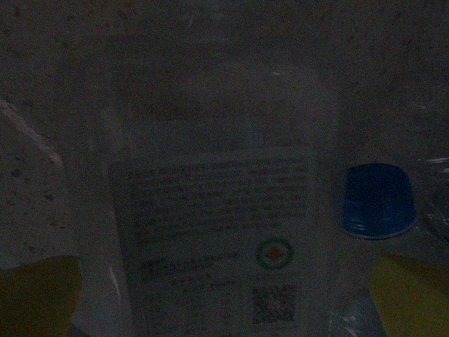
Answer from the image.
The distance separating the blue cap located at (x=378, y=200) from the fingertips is 2.4 in.
